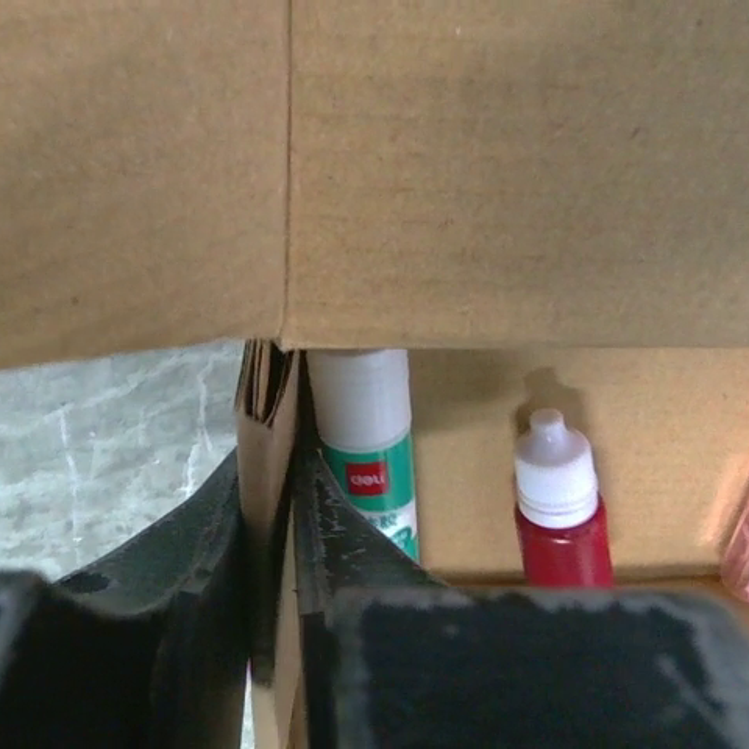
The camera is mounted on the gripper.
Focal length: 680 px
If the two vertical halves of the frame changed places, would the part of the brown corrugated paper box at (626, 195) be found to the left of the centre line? Yes.
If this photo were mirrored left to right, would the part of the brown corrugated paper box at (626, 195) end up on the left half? Yes.
